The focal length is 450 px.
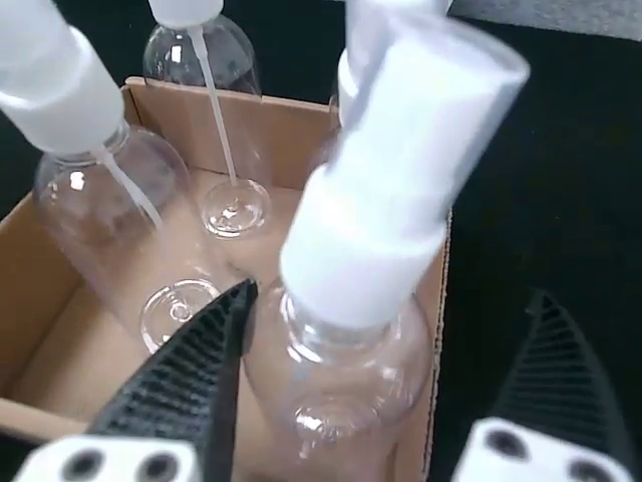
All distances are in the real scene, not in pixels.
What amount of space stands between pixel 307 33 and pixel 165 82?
207 mm

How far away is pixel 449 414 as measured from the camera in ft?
0.56

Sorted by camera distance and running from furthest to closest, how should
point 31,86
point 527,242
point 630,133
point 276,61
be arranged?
1. point 276,61
2. point 630,133
3. point 527,242
4. point 31,86

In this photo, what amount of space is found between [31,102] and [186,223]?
53 mm

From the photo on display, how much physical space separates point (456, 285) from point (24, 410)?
0.548 ft

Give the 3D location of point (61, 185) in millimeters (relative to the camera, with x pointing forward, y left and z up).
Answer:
(111, 61, 12)

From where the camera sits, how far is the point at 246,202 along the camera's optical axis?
230 mm

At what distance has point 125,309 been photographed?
151 mm

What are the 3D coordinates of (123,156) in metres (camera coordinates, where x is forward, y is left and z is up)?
(0.109, 0.046, 0.019)

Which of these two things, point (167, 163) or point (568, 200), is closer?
point (167, 163)

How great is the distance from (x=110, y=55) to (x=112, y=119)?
0.893ft

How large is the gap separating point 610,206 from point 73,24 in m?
0.39

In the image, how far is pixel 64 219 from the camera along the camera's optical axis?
0.12m

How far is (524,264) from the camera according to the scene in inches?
8.33

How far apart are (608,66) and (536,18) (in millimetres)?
70

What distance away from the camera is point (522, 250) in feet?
0.71

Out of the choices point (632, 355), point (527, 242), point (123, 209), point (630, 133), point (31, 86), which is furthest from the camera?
point (630, 133)

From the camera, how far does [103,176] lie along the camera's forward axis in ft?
0.36

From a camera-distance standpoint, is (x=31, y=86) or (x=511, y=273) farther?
(x=511, y=273)

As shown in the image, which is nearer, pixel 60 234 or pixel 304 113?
pixel 60 234

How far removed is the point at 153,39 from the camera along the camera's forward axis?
6.28 inches

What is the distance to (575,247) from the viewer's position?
0.22m

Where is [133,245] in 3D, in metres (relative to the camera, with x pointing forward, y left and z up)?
(0.126, 0.050, -0.003)
